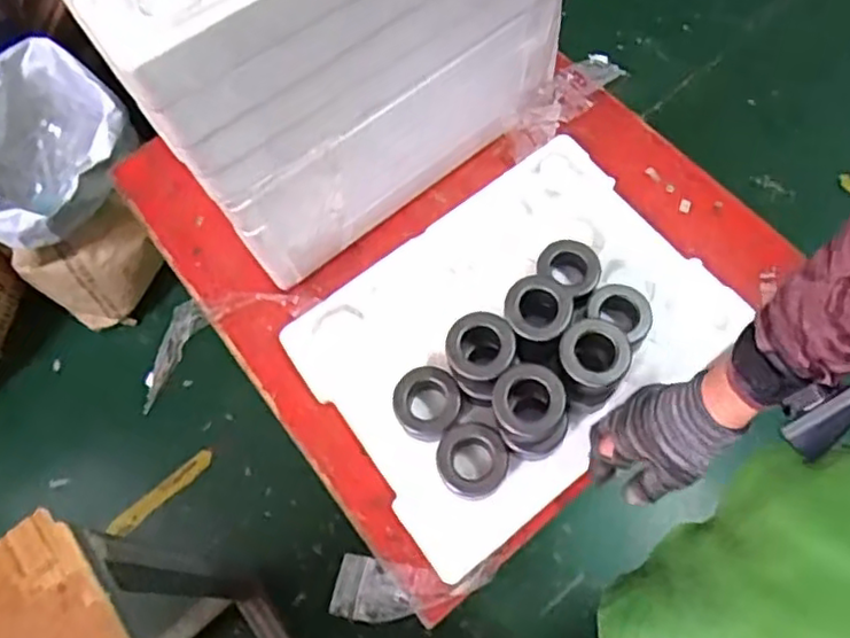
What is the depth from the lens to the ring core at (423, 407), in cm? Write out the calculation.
Edge pixels: (428, 364), (427, 441)
Real span across the view ~ 7.1 cm
Apparent span = sqrt((428 - 427)**2 + (441 - 364)**2) = 77 px
Focal length ~ 730 px
Distance from the camera = focal length * real span / apparent span = 730 * 7.1 / 77 = 67.3 cm
